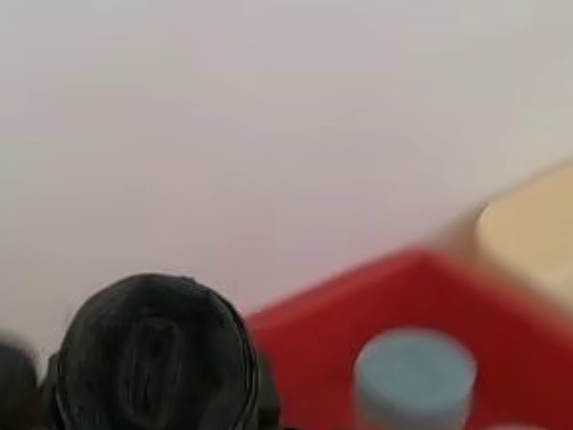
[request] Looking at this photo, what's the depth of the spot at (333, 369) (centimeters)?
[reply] 43.5 cm
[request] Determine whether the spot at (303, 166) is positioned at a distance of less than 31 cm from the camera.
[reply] no
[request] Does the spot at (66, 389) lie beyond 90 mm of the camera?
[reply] yes
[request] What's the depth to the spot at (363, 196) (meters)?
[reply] 0.441 m
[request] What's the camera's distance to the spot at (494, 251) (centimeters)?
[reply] 47.4 cm
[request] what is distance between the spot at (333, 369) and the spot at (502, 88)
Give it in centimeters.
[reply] 18.6 cm
